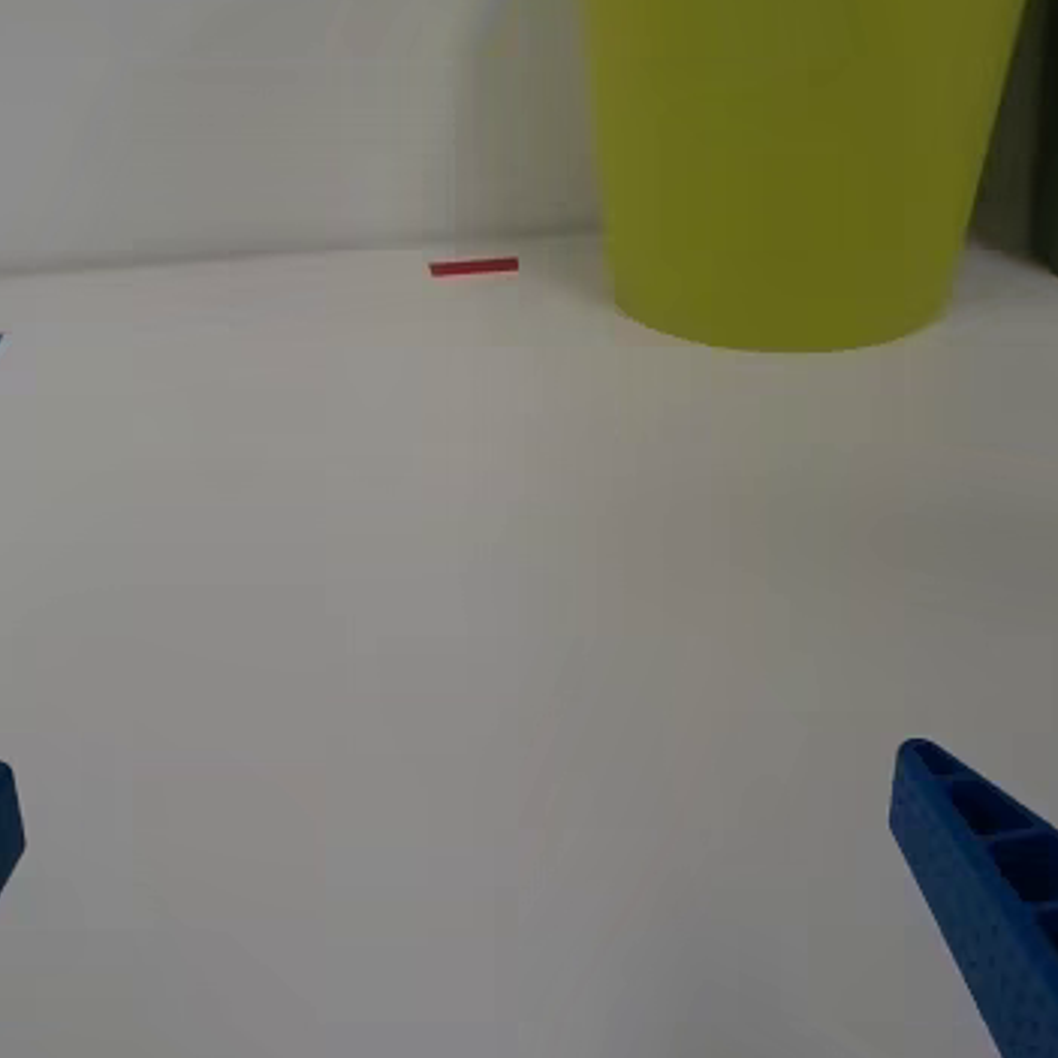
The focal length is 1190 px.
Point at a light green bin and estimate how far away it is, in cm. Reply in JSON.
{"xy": [809, 40], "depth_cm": 43.8}
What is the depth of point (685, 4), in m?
0.447
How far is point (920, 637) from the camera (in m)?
0.337
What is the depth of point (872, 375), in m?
0.485
